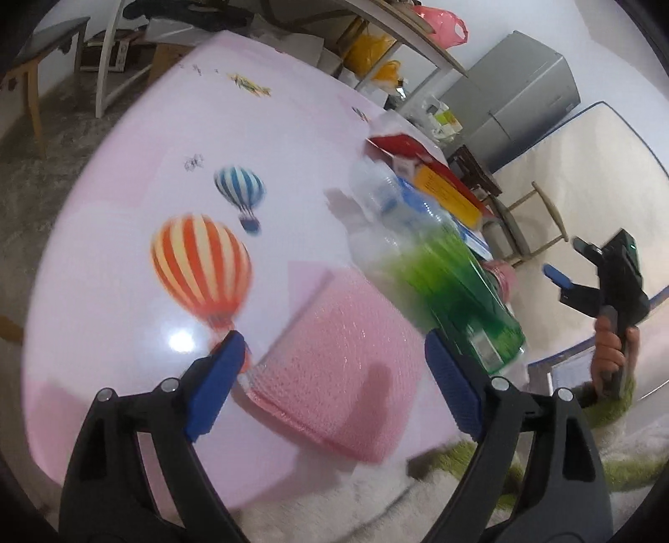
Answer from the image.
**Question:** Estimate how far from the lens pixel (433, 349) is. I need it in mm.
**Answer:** 102 mm from the camera.

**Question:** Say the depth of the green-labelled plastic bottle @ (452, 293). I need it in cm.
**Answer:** About 18.3 cm from the camera.

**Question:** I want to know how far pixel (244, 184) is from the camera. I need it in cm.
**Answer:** The camera is 17.9 cm from pixel (244, 184).

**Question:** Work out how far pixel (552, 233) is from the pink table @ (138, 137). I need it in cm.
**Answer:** It comes to 195.3 cm.

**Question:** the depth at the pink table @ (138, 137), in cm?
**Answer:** Roughly 13.6 cm.

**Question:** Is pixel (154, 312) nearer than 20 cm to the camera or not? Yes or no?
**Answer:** Yes

